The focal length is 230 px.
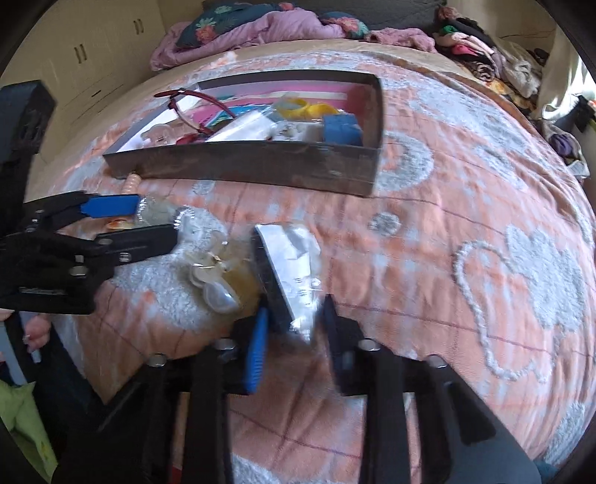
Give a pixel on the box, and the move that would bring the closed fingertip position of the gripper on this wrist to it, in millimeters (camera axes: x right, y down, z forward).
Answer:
(260, 164), offset (-26, -94, 25)

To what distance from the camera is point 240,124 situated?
0.19 meters

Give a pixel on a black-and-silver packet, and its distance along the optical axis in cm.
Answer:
(287,268), 10.9 cm

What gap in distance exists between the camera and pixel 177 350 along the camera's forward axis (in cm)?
11.3

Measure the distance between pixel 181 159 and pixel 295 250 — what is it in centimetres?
13.3

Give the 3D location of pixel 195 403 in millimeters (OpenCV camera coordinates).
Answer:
(-28, 44, 48)

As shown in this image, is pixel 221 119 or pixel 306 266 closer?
pixel 306 266

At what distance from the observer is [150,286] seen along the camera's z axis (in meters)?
0.14

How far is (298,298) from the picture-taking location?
10.3 cm

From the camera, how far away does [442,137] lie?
0.19 metres

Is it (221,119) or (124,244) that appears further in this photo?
(221,119)

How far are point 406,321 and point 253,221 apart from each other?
11.6 cm

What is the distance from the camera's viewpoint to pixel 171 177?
0.629 ft

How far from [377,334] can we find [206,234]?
0.425 feet

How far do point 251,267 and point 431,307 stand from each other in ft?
0.33

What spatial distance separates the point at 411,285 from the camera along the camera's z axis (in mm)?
115

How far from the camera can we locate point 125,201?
0.15 meters

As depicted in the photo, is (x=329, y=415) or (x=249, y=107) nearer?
(x=329, y=415)

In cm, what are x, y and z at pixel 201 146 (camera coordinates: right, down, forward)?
(-7.1, -7.4, 15.1)
